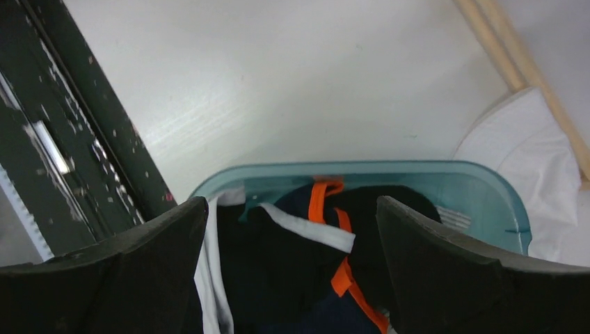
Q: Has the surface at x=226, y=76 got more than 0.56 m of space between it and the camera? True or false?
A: false
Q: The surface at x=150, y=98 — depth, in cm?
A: Approximately 38.6 cm.
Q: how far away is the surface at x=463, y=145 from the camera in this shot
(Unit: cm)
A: The camera is 39.5 cm from the surface at x=463, y=145.
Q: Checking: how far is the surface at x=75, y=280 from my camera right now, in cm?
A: Close to 6.0 cm.
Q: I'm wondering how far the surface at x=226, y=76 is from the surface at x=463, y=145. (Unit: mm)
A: About 323 mm apart.
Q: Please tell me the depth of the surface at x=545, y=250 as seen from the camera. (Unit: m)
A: It's roughly 0.334 m from the lens.
